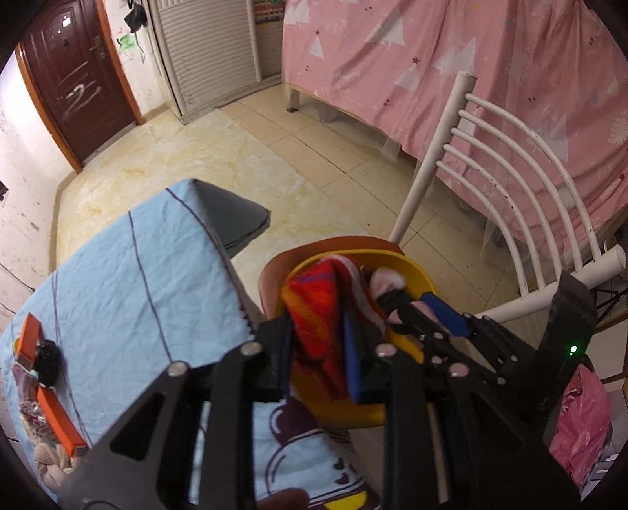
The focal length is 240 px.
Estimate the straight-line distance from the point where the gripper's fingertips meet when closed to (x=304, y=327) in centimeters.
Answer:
3.5

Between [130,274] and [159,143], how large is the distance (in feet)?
6.259

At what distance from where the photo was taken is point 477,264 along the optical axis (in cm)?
104.4

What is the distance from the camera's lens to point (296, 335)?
0.316ft

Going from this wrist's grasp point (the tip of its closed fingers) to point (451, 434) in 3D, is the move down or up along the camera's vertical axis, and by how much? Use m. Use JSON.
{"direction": "down", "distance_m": 0.019}

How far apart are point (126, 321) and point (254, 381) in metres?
0.183

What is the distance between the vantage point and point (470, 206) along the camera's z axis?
3.924ft

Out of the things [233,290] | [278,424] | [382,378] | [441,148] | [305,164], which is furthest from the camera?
[305,164]

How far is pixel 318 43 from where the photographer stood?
100.8 centimetres

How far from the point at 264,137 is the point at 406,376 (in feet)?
5.382

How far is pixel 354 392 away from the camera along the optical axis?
0.065 m

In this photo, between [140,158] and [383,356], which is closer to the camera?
[383,356]

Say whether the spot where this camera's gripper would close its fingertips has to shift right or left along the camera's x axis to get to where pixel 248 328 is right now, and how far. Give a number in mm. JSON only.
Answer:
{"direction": "left", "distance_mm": 52}

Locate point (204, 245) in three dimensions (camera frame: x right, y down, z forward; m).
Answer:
(-0.101, -0.002, 0.200)

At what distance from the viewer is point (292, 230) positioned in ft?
3.661

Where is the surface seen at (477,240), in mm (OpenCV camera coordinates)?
(871, -40, 1113)

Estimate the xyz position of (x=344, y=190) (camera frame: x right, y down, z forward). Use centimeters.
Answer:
(14.2, -29.7, 123.9)

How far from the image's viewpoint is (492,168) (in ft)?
2.538

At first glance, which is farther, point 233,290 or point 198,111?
point 198,111

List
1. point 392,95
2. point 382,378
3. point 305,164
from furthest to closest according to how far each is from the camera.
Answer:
point 305,164, point 392,95, point 382,378

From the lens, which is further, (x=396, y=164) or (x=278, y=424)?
(x=396, y=164)

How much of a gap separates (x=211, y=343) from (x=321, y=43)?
4.845ft

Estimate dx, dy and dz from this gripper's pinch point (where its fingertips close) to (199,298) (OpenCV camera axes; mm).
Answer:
(-96, 7, 47)

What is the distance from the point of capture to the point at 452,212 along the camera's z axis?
3.925 ft

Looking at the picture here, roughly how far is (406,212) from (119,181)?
1.918 m

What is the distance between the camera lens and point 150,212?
21.7 centimetres

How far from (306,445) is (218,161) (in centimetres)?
152.6
